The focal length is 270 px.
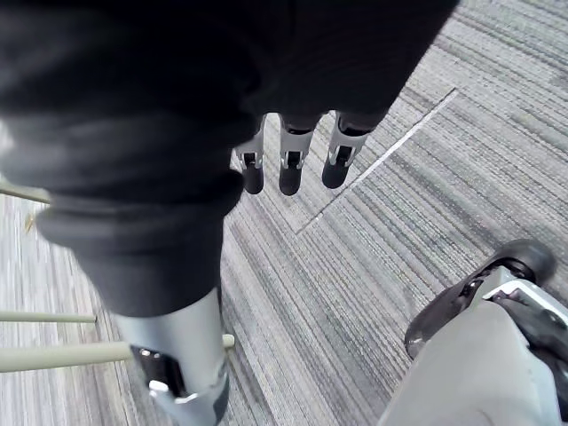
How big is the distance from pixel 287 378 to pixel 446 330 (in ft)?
1.13

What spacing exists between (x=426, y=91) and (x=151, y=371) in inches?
20.64

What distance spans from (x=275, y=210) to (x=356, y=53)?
1.577 feet

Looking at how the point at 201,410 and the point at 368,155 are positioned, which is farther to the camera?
the point at 368,155

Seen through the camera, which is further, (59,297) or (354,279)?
(59,297)

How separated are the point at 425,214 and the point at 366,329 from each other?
0.635 ft

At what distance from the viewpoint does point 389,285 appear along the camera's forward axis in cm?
40.2

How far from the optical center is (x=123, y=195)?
50mm

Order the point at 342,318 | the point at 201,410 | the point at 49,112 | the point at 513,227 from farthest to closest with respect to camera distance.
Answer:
the point at 342,318 > the point at 513,227 > the point at 201,410 > the point at 49,112

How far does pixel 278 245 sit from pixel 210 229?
18.25 inches

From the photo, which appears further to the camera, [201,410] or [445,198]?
[445,198]

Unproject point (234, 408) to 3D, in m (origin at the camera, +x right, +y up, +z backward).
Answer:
(-0.076, -0.337, -0.493)

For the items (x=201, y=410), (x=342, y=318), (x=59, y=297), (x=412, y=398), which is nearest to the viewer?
(x=201, y=410)

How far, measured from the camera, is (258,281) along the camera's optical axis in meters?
0.53

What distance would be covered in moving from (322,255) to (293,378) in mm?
210

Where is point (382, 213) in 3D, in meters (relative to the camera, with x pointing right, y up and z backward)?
(0.171, 0.017, -0.432)

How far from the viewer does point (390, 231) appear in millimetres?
419

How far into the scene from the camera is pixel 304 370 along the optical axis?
17.32 inches

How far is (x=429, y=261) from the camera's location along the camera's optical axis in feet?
1.25

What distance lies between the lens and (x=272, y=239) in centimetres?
53.3

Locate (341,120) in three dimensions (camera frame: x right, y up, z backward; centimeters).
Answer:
(3.1, 4.9, -12.8)

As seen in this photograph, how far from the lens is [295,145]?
0.15 meters

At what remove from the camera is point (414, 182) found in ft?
1.36
